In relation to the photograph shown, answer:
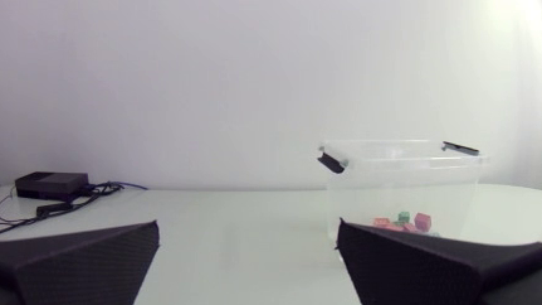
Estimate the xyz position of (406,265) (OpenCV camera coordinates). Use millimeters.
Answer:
(36, 29, 64)

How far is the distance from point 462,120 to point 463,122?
1.1 cm

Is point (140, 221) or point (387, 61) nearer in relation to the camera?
point (140, 221)

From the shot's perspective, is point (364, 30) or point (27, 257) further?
point (364, 30)

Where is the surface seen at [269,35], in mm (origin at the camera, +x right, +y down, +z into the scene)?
(0, -306, 708)

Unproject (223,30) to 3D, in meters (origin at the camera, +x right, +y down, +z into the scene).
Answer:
(-0.122, -0.321, 0.697)

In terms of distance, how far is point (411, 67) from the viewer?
747mm

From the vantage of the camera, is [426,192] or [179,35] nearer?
[426,192]

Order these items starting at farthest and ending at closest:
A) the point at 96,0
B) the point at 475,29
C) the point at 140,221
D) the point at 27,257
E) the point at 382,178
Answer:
1. the point at 475,29
2. the point at 96,0
3. the point at 140,221
4. the point at 382,178
5. the point at 27,257

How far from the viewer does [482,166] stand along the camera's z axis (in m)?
0.391

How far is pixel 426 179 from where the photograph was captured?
1.252ft

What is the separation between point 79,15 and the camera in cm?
64.6

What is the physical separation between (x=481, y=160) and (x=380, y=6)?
0.534 metres

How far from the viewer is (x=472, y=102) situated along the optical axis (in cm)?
78.3

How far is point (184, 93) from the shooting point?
0.727 m

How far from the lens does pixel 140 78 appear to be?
708 mm

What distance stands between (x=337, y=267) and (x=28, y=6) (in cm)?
116.7

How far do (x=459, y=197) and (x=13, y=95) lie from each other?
4.170 feet

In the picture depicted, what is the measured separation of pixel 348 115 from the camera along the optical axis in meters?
0.768

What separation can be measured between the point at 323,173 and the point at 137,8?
0.708 metres

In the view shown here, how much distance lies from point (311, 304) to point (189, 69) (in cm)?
62.7

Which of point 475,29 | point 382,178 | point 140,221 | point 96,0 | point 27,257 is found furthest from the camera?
point 475,29

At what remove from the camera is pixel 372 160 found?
357mm
